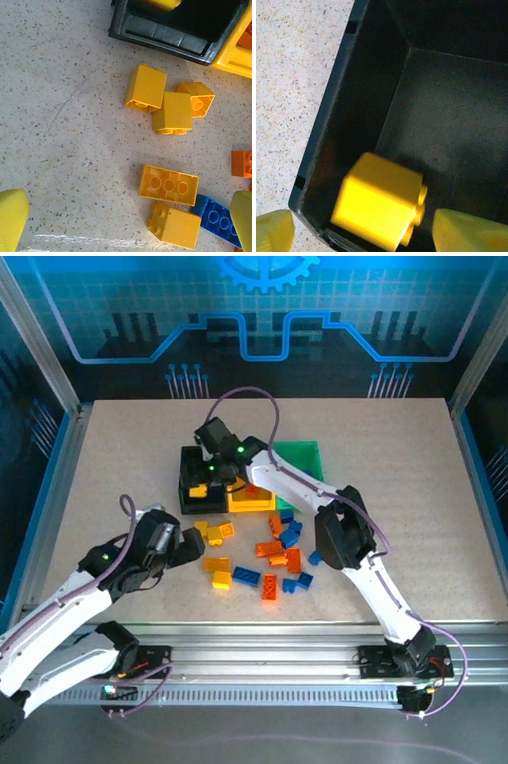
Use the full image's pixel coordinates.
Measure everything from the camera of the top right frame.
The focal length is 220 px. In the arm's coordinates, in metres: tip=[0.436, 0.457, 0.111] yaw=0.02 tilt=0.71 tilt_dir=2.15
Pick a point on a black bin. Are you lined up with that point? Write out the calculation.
Black bin: pixel (348, 113)
Going straight down, the gripper lands at: (387, 207)
Offset right in the image ~ -0.021 m
Offset up in the image ~ 0.053 m
Image right, in the arm's axes = (cos(yaw), sin(yaw)) = (cos(0.02), sin(0.02)) = (1.000, 0.020)
Image up, in the arm's axes = (-sin(yaw), cos(yaw)) = (-0.020, 1.000)
Move = offset right * image right + offset up * image up = -0.021 * (1.000, 0.020) + 0.053 * (-0.020, 1.000) = (-0.022, 0.053) m
New position = tip + move = (0.436, 0.457) + (-0.022, 0.053) = (0.414, 0.510) m
Distance to move = sqrt((-0.022)**2 + 0.053**2) = 0.057 m
Lined up (within 0.02 m)? 0.057 >= 0.02, so no
